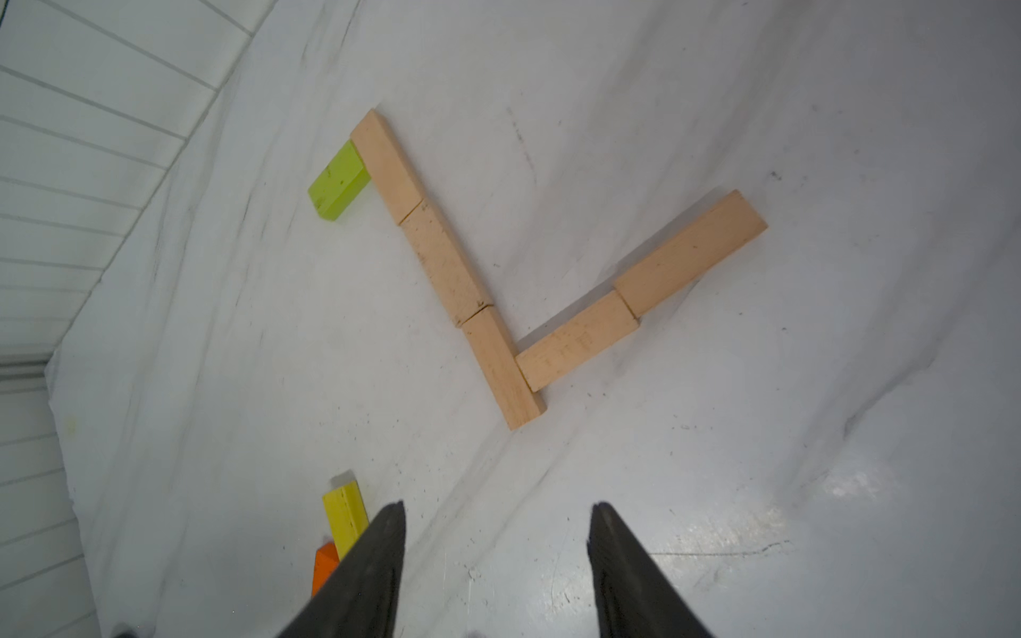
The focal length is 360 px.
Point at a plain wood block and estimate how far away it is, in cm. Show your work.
Position in the image: (604, 322)
Edges: (524, 376), (627, 308)
Size in the image = √((627 − 524)² + (376 − 308)²) = 123 px
Real size ≈ 7.4 cm
Depth = focal length × real size / size in the image = 360 × 7.4 / 123 = 21.7 cm
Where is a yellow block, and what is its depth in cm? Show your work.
Position in the image: (342, 501)
Edges: (329, 524), (366, 513)
Size in the image = √((366 − 329)² + (524 − 513)²) = 39 px
Real size ≈ 3.2 cm
Depth = focal length × real size / size in the image = 360 × 3.2 / 39 = 29.5 cm
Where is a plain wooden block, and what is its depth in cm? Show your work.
Position in the image: (728, 227)
Edges: (675, 235), (703, 273)
Size in the image = √((703 − 675)² + (273 − 235)²) = 47 px
Real size ≈ 2.4 cm
Depth = focal length × real size / size in the image = 360 × 2.4 / 47 = 18.4 cm
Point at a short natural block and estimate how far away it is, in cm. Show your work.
Position in the image: (384, 158)
Edges: (369, 175), (405, 155)
Size in the image = √((405 − 369)² + (175 − 155)²) = 41 px
Real size ≈ 3.3 cm
Depth = focal length × real size / size in the image = 360 × 3.3 / 41 = 29.0 cm
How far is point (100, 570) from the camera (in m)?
0.498
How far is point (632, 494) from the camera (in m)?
0.214
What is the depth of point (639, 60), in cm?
21.5
